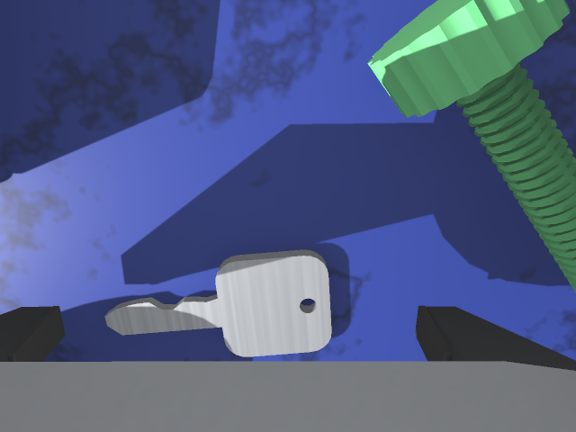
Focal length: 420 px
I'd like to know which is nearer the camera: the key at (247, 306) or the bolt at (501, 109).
The bolt
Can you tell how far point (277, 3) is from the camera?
Approx. 8.1 centimeters
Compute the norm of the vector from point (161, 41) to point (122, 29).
Approx. 0.8 centimeters
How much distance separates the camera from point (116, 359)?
Approx. 10.8 centimeters
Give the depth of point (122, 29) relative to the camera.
Approx. 8.2 centimeters
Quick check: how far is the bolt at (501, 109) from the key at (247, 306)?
Approx. 6.6 centimeters
